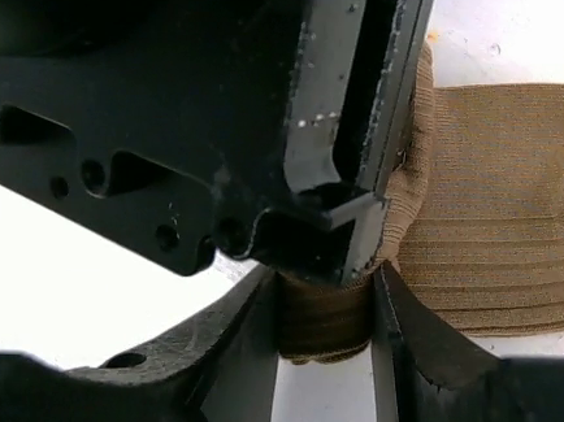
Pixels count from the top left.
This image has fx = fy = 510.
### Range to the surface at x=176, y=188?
2.6 in

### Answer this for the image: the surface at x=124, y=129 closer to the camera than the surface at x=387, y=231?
Yes

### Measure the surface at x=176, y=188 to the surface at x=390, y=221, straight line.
3.5 in

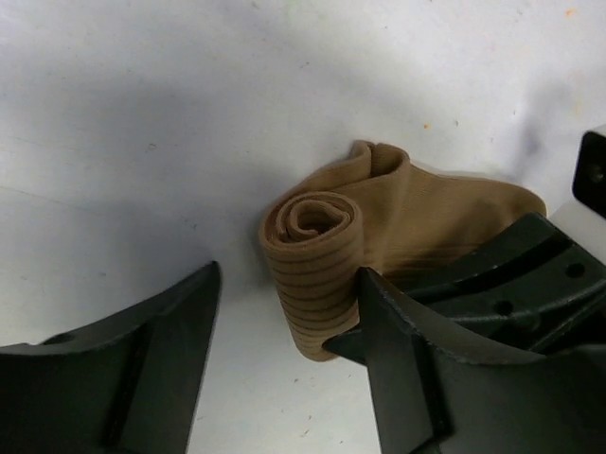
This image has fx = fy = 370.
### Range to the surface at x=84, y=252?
4.8 in

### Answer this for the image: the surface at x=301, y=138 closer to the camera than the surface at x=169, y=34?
No

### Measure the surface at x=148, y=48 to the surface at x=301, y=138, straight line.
2.4 in

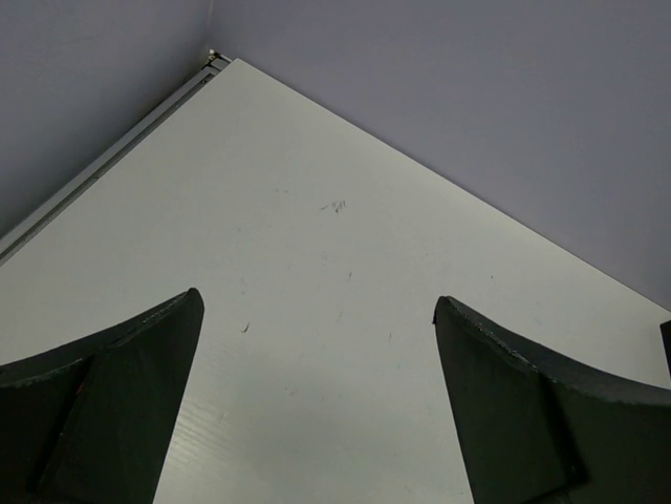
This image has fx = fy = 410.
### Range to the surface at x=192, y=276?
16.8 in

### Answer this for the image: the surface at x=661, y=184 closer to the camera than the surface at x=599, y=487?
No

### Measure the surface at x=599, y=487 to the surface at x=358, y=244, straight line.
18.5 in

